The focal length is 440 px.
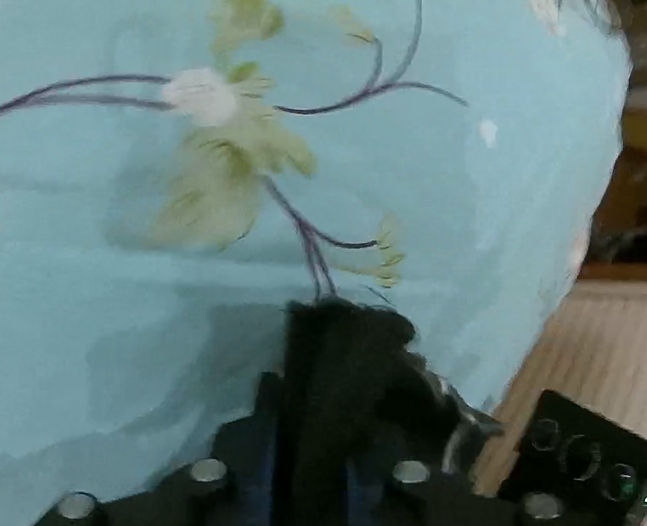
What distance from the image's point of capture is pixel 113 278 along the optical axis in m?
0.116

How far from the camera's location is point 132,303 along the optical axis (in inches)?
4.67

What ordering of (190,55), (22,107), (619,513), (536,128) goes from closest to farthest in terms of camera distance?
(22,107) < (190,55) < (619,513) < (536,128)

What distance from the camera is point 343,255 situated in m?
0.153

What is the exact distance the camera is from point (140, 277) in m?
0.120

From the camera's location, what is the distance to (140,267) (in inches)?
4.71

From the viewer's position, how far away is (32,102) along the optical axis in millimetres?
102

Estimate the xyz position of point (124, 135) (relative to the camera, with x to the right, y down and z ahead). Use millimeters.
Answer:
(-59, -38, 116)

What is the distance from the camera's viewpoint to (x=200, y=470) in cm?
8.4

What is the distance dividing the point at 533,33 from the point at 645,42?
1580 millimetres

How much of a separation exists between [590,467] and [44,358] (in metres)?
0.251

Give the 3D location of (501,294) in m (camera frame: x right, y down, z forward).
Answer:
(0.087, 0.015, 0.199)

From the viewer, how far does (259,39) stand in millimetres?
136

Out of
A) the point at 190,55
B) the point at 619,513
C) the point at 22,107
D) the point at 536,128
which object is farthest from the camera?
the point at 536,128

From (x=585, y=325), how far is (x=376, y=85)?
100.7 cm

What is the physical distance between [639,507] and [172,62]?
28.3 centimetres

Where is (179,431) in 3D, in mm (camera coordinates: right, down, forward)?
(-45, 53, 125)

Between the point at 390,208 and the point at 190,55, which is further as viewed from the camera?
the point at 390,208

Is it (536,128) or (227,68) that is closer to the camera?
(227,68)

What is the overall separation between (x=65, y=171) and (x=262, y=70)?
7.2cm

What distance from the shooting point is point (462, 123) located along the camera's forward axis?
0.180m

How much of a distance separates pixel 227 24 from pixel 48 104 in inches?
2.55

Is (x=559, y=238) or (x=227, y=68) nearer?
(x=227, y=68)
